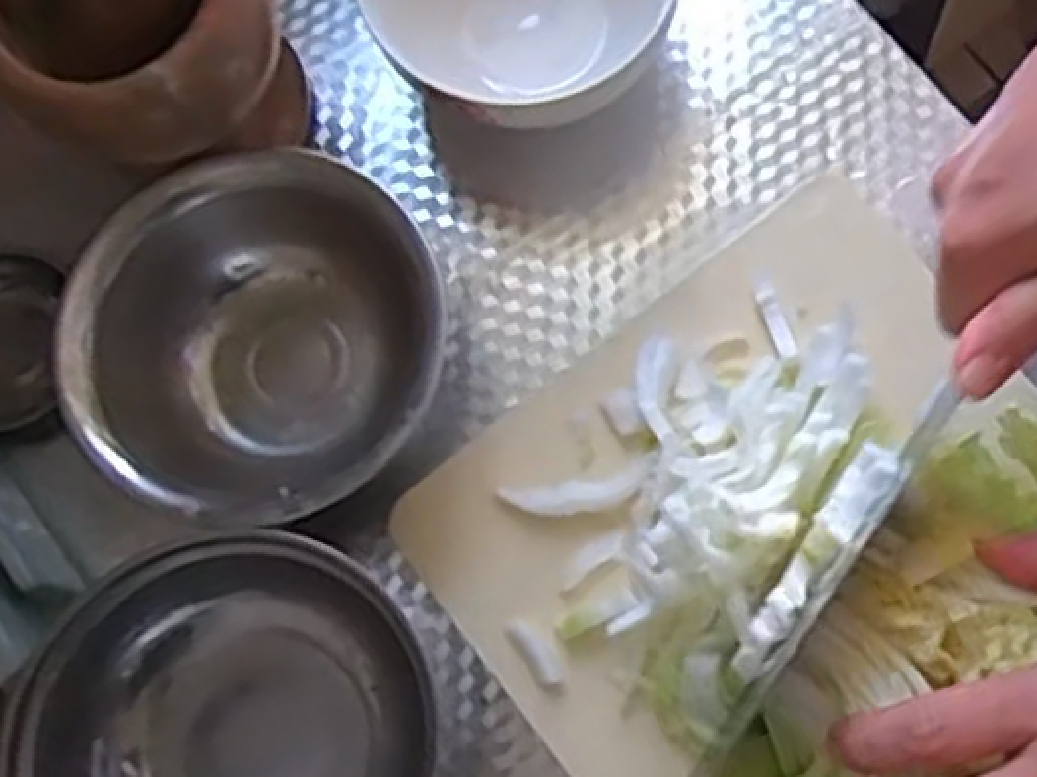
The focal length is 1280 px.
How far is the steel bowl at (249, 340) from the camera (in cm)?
49.6
